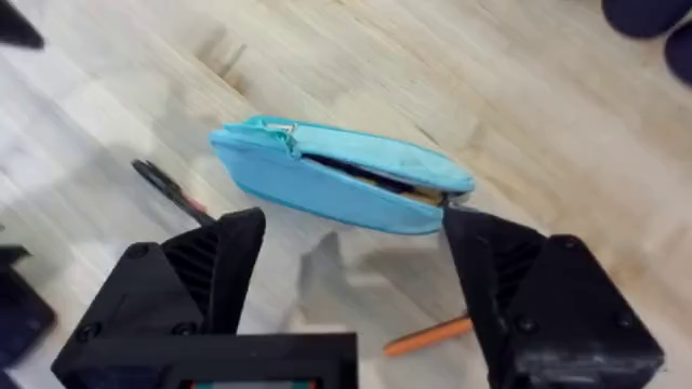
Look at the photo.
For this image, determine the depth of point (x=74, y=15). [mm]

448 mm.

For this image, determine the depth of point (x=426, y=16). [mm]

419 mm.

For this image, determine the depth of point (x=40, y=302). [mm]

395 mm.

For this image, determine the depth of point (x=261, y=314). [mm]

385 mm.

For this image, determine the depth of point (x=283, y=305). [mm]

385 mm.

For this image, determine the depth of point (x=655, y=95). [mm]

392 mm.

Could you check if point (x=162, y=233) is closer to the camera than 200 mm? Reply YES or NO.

NO.

